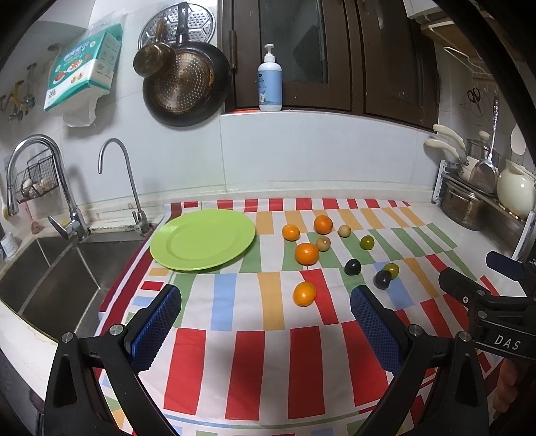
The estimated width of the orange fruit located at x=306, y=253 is 1.6 inches.
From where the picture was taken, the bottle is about 15.5 inches away.
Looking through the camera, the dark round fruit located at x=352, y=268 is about 12.1 inches away.
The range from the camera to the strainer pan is 14.3 inches.
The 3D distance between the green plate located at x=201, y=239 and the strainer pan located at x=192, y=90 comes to 13.3 inches.
